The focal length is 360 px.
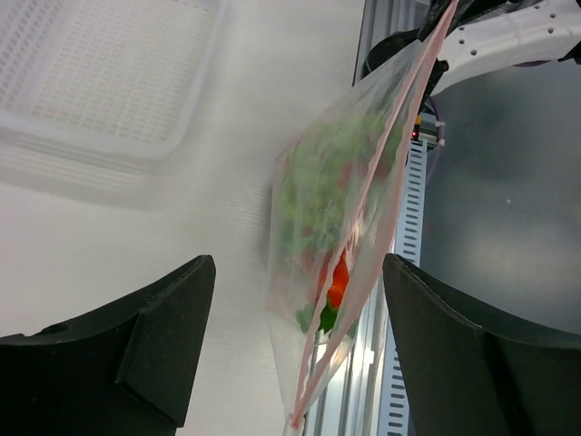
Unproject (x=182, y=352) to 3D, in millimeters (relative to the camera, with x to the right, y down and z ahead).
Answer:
(-35, 42, 110)

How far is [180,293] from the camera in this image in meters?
0.11

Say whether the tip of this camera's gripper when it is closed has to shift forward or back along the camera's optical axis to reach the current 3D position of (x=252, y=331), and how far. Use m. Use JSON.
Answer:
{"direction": "forward", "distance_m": 0.290}

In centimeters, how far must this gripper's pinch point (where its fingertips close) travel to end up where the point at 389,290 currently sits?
3.9

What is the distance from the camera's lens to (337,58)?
56.6cm

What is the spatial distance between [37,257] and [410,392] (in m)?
0.46

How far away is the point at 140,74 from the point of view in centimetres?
49.6

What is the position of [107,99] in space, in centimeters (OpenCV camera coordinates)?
(-25.6, -16.2, 47.9)

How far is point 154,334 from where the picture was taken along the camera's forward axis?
0.296 feet

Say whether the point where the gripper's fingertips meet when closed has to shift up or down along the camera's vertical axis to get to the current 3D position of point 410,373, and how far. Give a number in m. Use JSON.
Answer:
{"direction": "down", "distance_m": 0.031}

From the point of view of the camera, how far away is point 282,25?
56.4 cm

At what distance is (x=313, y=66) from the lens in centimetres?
55.4

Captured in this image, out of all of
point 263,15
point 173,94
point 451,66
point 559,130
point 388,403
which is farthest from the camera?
point 559,130

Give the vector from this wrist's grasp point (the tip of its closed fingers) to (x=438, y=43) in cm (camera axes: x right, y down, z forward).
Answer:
(7.2, -10.8, 3.0)

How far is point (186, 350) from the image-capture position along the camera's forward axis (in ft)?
0.37

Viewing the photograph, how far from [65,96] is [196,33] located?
0.20 metres

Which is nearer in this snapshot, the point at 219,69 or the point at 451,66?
the point at 451,66

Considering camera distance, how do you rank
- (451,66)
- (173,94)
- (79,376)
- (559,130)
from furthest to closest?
1. (559,130)
2. (173,94)
3. (451,66)
4. (79,376)

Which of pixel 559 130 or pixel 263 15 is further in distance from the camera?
pixel 559 130

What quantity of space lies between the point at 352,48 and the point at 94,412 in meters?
0.61

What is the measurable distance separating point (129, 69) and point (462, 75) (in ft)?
1.46

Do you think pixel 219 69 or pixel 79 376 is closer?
pixel 79 376

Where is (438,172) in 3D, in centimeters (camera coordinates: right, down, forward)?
(22.2, -7.2, 54.6)

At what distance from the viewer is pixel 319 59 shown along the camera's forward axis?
22.02 inches

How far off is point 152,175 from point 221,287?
0.17 m

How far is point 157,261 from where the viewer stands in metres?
0.44

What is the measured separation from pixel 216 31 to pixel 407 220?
357 mm
